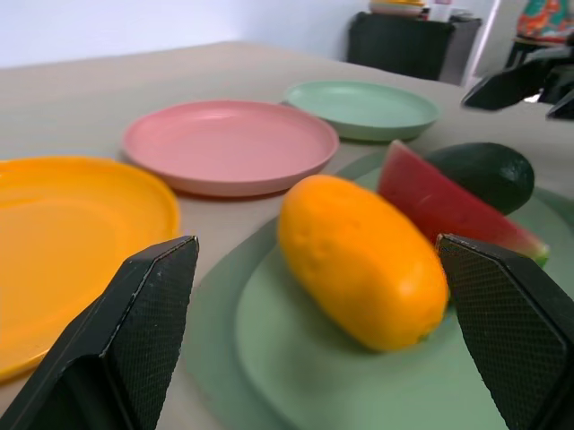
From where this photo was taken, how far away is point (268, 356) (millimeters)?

Depth: 151 millimeters.

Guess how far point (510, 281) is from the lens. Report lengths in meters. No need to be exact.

About 0.07 meters from the camera.

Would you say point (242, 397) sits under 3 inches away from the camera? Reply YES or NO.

NO.

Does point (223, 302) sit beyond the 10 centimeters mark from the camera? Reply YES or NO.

YES.

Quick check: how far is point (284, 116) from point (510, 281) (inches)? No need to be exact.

About 14 inches.

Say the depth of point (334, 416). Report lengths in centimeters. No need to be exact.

Looks like 13 centimeters.

